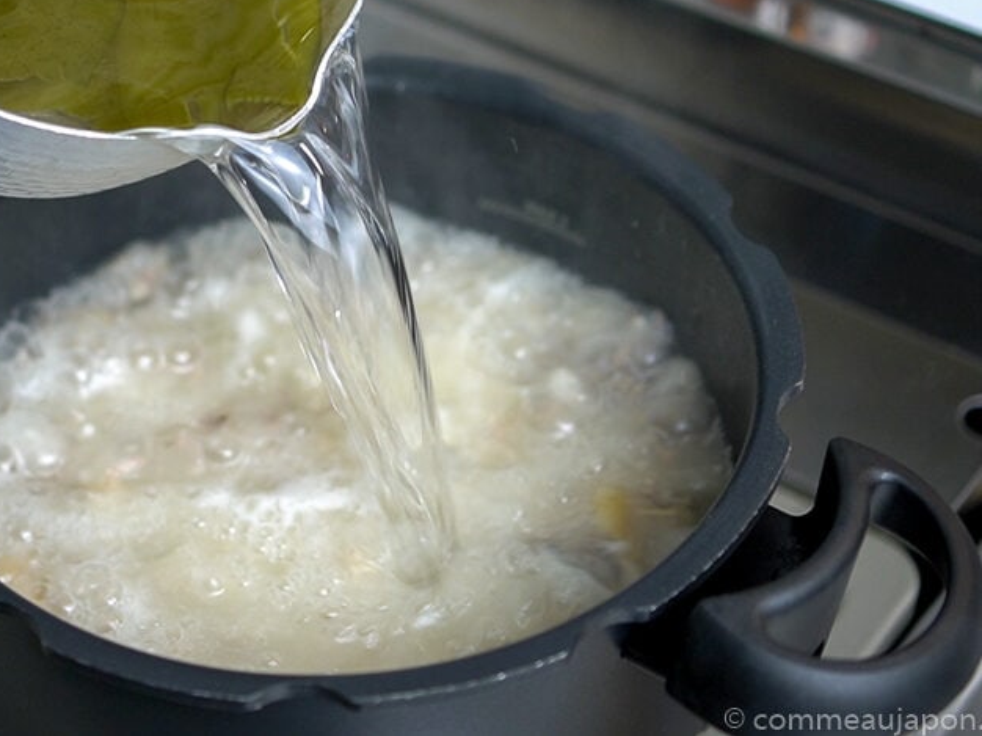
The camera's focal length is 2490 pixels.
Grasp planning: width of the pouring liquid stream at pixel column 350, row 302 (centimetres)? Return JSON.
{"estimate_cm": 3.2}

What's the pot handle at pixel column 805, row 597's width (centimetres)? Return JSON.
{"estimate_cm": 7.4}

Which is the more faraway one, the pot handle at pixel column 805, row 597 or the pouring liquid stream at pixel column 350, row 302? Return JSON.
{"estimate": "pouring liquid stream"}

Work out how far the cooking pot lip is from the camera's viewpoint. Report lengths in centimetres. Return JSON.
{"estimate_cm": 56.4}

